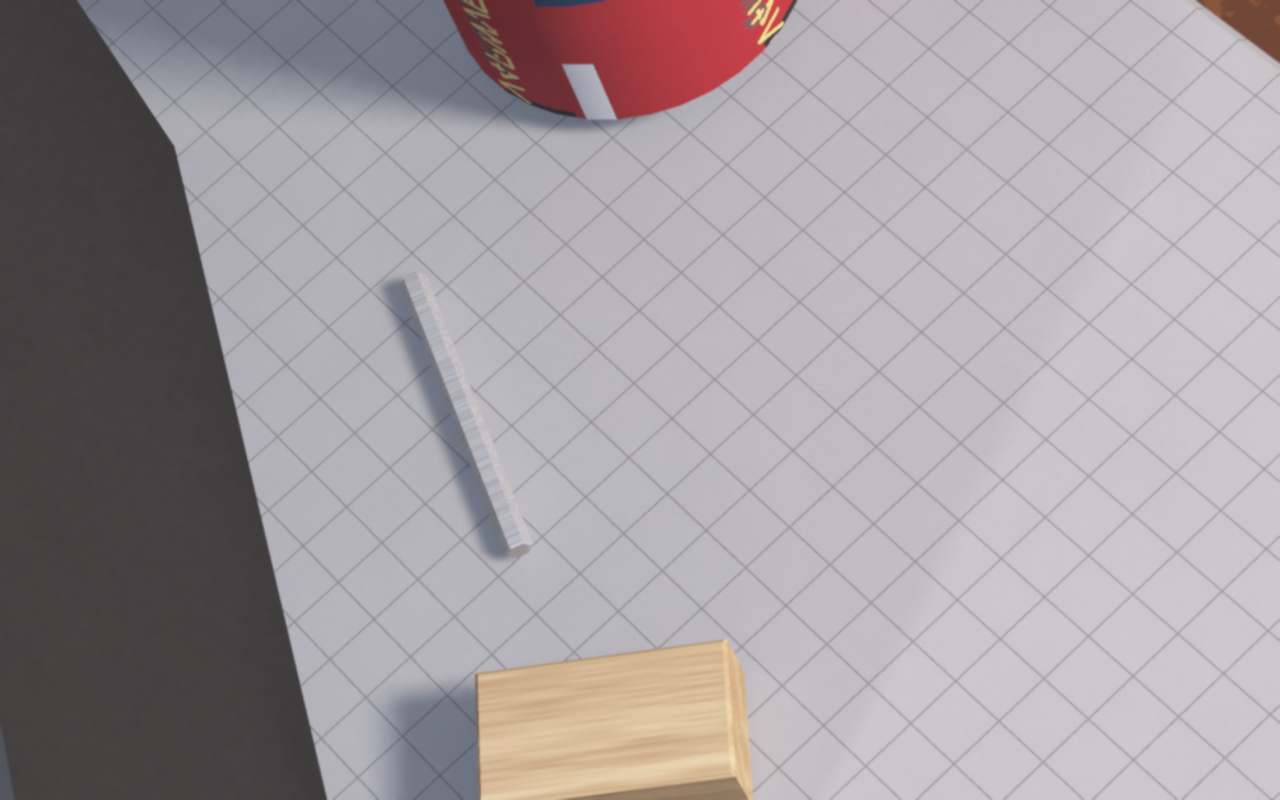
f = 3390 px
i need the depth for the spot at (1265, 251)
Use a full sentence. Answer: The distance between the camera and the spot at (1265, 251) comes out to 59.5 cm.
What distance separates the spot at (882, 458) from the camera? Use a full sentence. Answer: The spot at (882, 458) sits 59.4 cm from the camera.
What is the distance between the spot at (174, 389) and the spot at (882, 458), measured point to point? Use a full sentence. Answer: The real-world distance between the spot at (174, 389) and the spot at (882, 458) is approximately 12.3 cm.
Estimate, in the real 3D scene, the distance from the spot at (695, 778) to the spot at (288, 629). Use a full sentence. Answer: The distance of the spot at (695, 778) from the spot at (288, 629) is about 8.9 cm.
